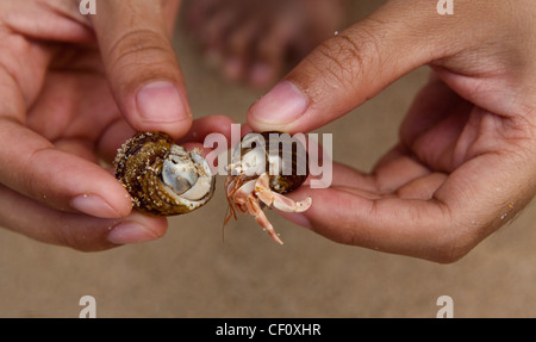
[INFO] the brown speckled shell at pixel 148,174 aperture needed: 2.3 cm
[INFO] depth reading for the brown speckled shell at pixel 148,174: 19.7 cm
